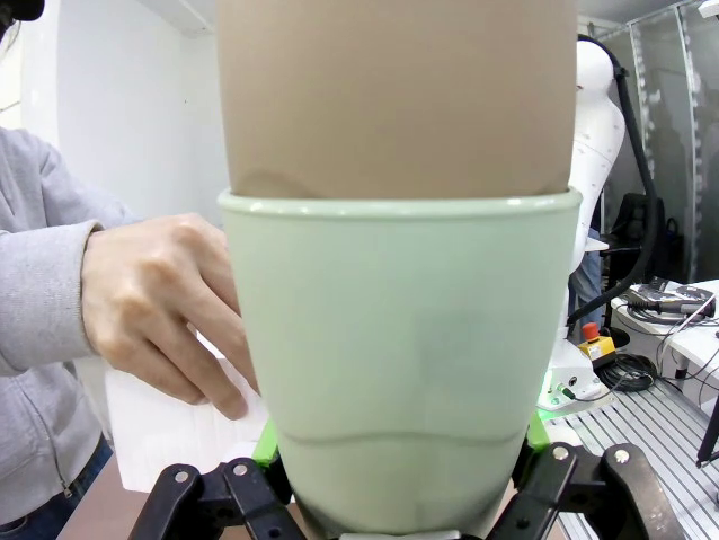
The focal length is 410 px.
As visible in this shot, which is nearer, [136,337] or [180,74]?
[136,337]

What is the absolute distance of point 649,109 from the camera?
8.812 feet

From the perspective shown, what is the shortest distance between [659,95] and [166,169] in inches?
156.04

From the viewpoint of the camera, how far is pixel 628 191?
321.7 cm

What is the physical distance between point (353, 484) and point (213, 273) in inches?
5.03

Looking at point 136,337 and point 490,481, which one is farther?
point 136,337

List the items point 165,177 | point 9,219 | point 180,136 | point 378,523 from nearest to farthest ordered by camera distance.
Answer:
point 378,523 → point 9,219 → point 165,177 → point 180,136

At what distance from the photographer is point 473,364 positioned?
67 millimetres

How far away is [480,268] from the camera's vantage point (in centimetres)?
6.0

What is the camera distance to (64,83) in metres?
1.451

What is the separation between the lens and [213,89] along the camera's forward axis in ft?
10.186

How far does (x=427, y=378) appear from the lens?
0.068 metres

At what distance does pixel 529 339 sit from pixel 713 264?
3380mm

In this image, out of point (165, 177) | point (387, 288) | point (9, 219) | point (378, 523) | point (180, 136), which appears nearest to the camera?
point (387, 288)

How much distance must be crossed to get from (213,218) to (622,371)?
126.81 inches

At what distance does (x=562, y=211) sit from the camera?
2.42 inches

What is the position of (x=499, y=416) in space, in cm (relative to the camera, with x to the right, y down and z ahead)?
(2.8, 2.9, 7.5)

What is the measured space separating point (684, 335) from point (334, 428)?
3.342 ft

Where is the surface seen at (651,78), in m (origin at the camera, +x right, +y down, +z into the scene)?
(2.484, -1.649, 2.565)

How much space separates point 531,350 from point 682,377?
104.5cm

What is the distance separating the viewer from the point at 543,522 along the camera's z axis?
6.8 centimetres

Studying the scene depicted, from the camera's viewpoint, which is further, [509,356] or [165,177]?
[165,177]

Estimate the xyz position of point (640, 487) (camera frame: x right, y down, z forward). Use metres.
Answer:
(0.064, 0.049, 0.067)
